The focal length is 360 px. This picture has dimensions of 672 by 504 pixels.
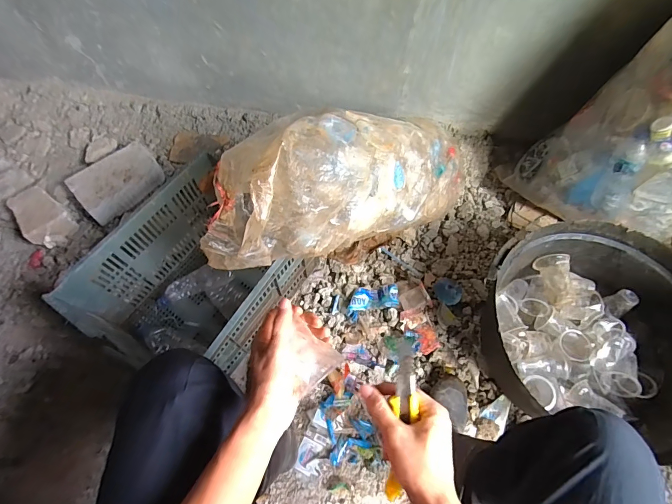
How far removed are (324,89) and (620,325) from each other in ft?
3.438

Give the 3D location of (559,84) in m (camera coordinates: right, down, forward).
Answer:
(0.627, -0.471, 1.017)

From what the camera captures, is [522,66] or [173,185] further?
[522,66]

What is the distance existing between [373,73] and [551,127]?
22.37 inches

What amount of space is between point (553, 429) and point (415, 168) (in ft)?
1.772

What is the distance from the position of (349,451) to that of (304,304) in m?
0.388

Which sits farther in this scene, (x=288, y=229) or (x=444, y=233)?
(x=444, y=233)

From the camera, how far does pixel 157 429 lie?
0.383 metres

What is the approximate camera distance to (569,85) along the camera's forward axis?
39.71 inches

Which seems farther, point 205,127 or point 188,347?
point 205,127

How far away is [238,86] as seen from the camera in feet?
3.935

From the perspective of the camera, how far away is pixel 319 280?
1066 millimetres

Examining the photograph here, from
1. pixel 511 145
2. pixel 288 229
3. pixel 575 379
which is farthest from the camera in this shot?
pixel 511 145

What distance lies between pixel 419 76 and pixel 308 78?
13.45 inches

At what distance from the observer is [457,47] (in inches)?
39.39

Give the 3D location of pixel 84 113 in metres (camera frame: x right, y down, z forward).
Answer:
(-0.917, -0.505, 1.321)

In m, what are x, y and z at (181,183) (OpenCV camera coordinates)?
(-0.377, -0.167, 0.886)

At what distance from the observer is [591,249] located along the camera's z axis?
0.939 metres

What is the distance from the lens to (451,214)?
1124mm

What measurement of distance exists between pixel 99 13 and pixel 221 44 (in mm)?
340

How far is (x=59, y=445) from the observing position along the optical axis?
85.7 cm

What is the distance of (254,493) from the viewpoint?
0.360 metres

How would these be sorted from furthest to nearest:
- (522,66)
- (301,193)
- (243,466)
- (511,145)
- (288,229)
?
(511,145)
(522,66)
(288,229)
(301,193)
(243,466)
